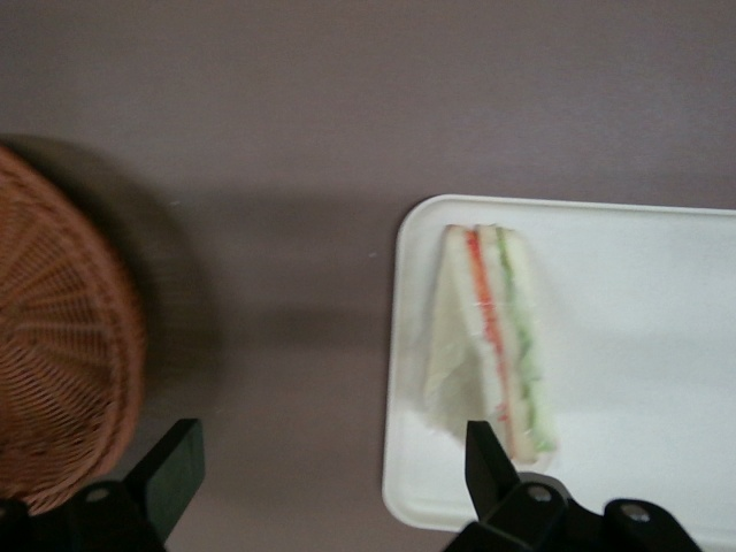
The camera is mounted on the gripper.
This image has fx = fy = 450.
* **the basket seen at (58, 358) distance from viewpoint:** 34.8 cm.
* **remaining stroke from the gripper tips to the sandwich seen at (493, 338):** 9.7 cm.
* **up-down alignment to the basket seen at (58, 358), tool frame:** 3.8 cm down.
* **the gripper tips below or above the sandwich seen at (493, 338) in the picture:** Below.
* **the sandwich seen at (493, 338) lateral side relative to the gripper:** Right.
